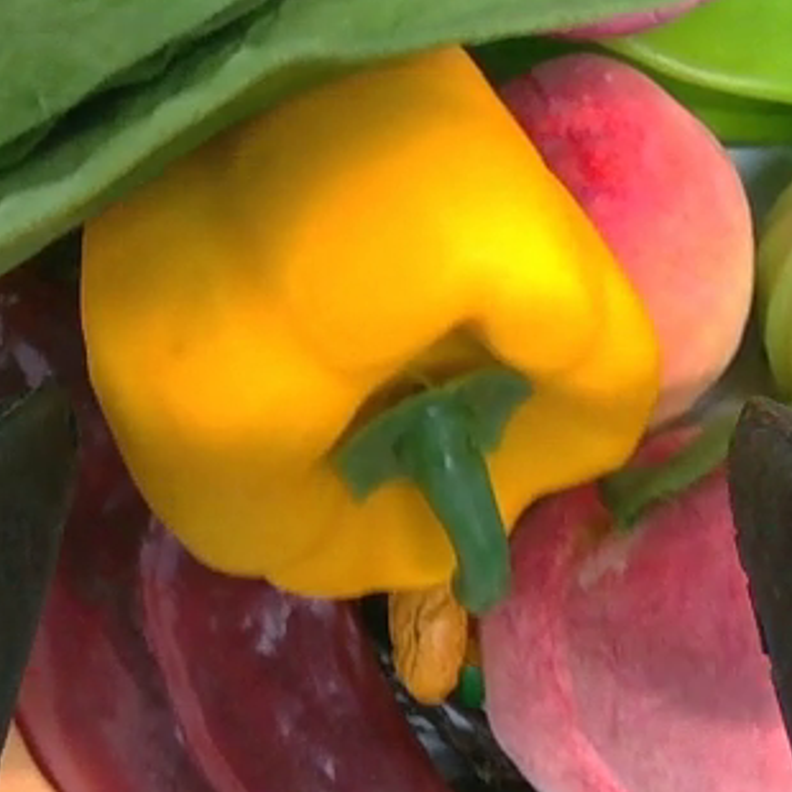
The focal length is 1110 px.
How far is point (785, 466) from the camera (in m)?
0.126
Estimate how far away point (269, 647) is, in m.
0.185
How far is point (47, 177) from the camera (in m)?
0.132
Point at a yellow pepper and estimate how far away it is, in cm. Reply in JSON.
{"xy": [364, 315], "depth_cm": 12.5}
